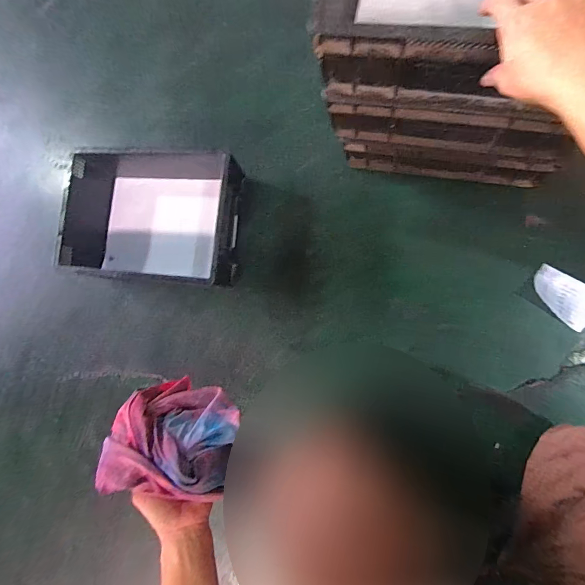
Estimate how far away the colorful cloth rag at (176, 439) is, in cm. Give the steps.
Edge pixels: (104, 439), (235, 439)
Actual size ≈ 15.8 cm
Apparent size = 235 − 104 = 131 px
Focal length ≈ 340 px
Depth = focal length × actual size / apparent size = 340 × 15.8 / 131 = 41.0 cm
